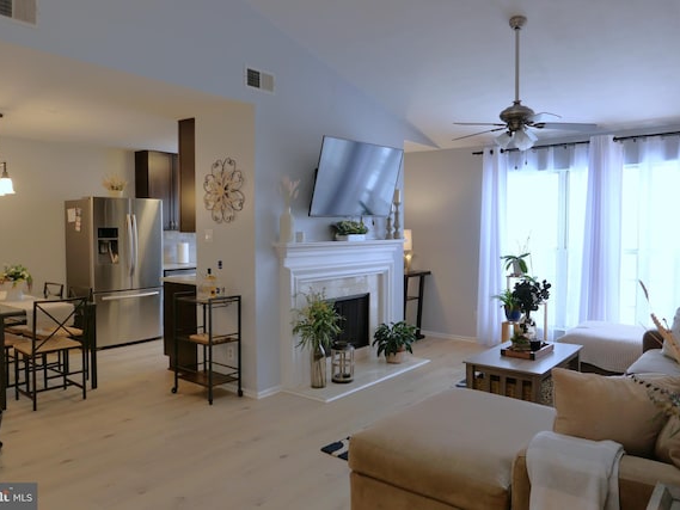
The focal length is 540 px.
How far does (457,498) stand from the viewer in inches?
83.4

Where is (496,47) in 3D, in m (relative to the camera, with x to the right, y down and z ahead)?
(1.26, -1.67, 4.32)

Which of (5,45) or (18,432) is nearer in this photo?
(5,45)

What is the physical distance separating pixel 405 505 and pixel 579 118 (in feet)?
15.5

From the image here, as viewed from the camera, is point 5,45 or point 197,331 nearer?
point 5,45

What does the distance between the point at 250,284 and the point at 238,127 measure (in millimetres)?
1363

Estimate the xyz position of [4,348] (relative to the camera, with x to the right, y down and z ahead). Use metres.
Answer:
(-2.67, 0.74, 4.25)

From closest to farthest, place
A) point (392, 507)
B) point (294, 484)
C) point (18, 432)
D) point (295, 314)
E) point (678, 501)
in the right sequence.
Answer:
point (678, 501) → point (392, 507) → point (294, 484) → point (18, 432) → point (295, 314)

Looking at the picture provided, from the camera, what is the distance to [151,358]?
5.92 meters

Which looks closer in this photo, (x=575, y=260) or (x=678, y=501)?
(x=678, y=501)

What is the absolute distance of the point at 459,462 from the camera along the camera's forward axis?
2.18 metres

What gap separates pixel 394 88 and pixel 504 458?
4077 millimetres

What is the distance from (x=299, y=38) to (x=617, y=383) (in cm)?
392

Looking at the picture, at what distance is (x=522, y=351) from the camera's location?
4.13 m

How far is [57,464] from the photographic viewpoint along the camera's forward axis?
329 centimetres

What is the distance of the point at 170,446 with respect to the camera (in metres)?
3.57

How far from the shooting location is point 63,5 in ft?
10.7

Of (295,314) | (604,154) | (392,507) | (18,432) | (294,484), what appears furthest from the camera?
(604,154)

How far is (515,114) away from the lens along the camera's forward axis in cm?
351

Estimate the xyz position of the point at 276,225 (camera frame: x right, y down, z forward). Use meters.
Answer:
(-0.56, -0.26, 4.74)

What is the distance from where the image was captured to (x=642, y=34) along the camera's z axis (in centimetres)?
389

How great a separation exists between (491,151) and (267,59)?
324 centimetres

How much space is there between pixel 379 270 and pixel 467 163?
2.05 metres
